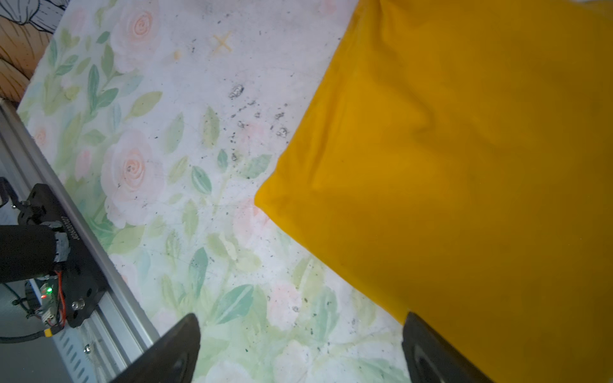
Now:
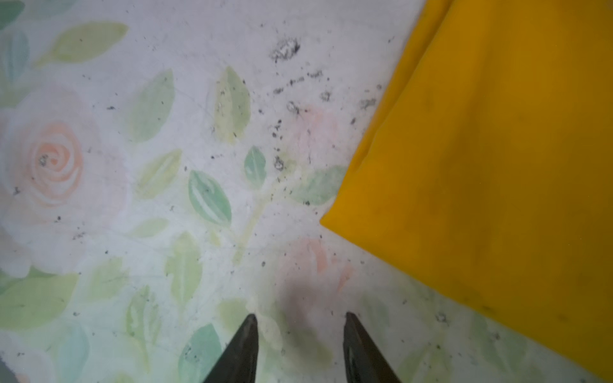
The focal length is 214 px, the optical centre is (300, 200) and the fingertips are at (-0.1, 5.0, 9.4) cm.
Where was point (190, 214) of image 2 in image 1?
[192, 189]
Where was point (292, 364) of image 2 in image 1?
[241, 267]
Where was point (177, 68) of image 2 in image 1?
[185, 111]
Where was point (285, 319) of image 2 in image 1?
[238, 243]
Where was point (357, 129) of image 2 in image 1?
[273, 131]
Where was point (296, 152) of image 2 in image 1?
[242, 149]
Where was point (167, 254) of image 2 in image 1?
[183, 211]
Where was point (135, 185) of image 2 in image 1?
[168, 177]
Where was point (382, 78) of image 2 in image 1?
[288, 99]
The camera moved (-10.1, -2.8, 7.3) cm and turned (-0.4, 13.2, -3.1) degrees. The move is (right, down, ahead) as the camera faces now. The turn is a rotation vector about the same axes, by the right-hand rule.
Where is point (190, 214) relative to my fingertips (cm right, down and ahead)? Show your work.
Match in image 1: (192, 189)
Lens distortion: small
With the camera's turn undone = (192, 189) rotated by (0.4, -13.2, 3.1) degrees = (122, 177)
Disparity in x = 122 - 190 = -68 px
Pixels from centre = 122 - 300 = -178 px
Depth = (focal length * move right - pixels from centre * move ahead) / disparity = (214 * (-10.1) - (-178) * 7.3) / (-68) = (-2161.4 - (-1299.4)) / (-68) = -862 / (-68) = 12.7 cm
Right of the camera = (x - centre x) * depth / focal length = (190 - 300) * 12.7 / 214 = -6.5 cm
Down from the camera = (y - centre y) * depth / focal length = (214 - 200) * 12.7 / 214 = 0.8 cm
From the fingertips = (right, down, depth) - fingertips = (-6.5, 0.8, 12.7) - (-0.1, 5.0, 9.4) = (-6.4, -4.2, 3.3) cm
Would closing now pinch that exact spot? no
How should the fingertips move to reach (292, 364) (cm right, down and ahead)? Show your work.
Match in image 1: (241, 267)
Lens distortion: small
With the camera's turn undone = (241, 267) rotated by (0.4, -13.2, 3.1) degrees = (179, 267)
Disparity in x = 179 - 292 = -113 px
Pixels from centre = 179 - 300 = -121 px
Depth = (focal length * move right - pixels from centre * move ahead) / disparity = (214 * (-10.1) - (-121) * 7.3) / (-113) = (-2161.4 - (-883.3)) / (-113) = -1278.1 / (-113) = 11.3 cm
Right of the camera ≈ -0.4 cm
Down from the camera ≈ 8.0 cm
From the fingertips = (right, down, depth) - fingertips = (-0.4, 8.0, 11.3) - (-0.1, 5.0, 9.4) = (-0.3, 3.0, 1.9) cm
Would closing now pinch that exact spot? no
